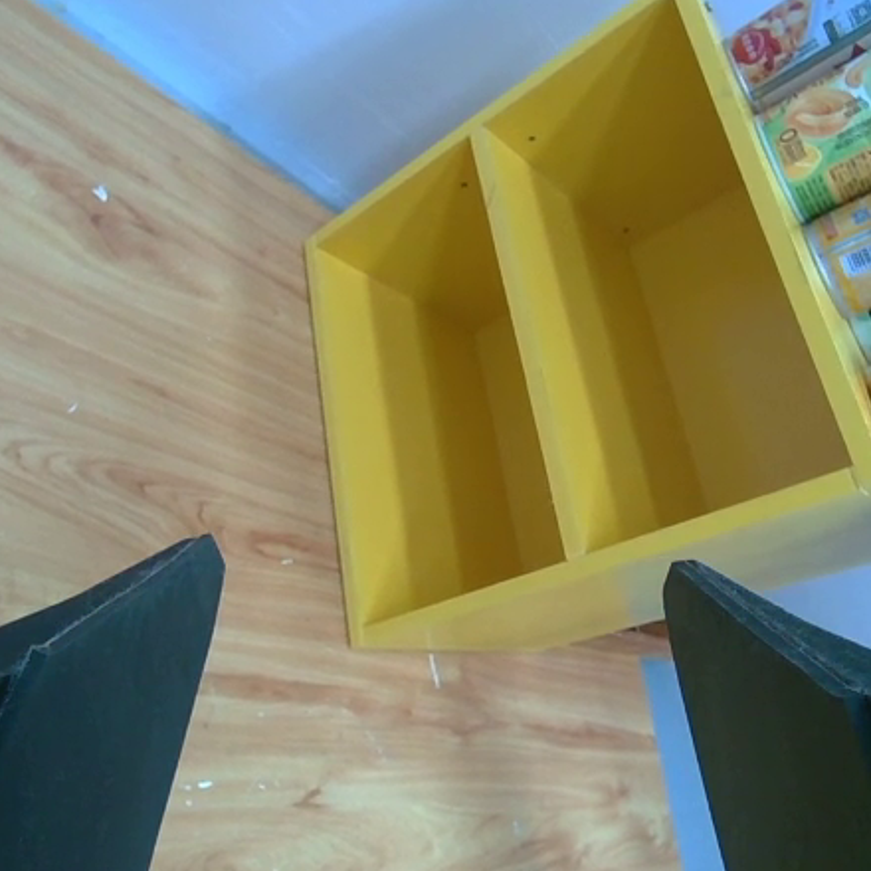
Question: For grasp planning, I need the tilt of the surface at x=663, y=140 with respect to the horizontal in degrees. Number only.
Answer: 85

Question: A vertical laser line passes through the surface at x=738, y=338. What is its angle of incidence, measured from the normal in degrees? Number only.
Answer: 89

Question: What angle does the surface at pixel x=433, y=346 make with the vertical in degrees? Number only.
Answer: 90

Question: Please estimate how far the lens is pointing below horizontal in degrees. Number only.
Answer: 32

